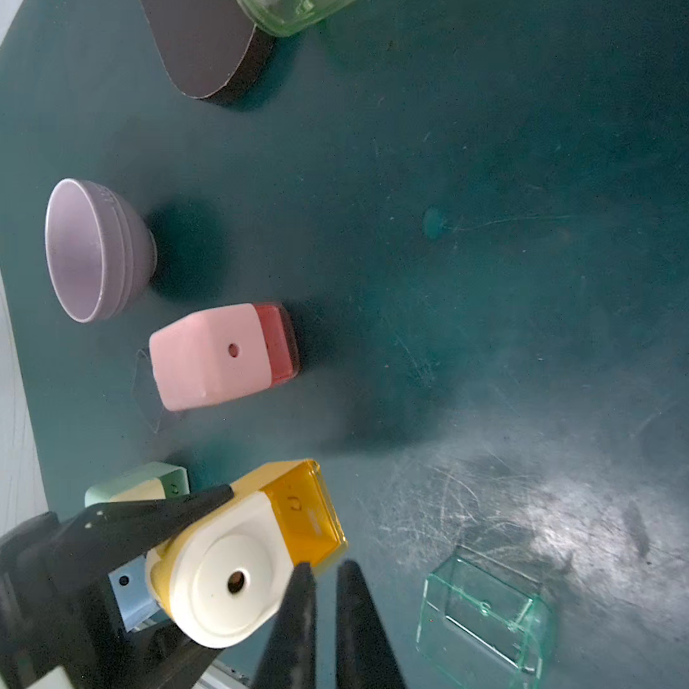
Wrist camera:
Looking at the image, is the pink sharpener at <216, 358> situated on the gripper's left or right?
left
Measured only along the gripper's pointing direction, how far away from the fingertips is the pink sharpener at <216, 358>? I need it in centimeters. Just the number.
16.1
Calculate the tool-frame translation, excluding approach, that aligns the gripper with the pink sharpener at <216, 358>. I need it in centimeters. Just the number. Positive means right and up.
[-5.9, -3.2]
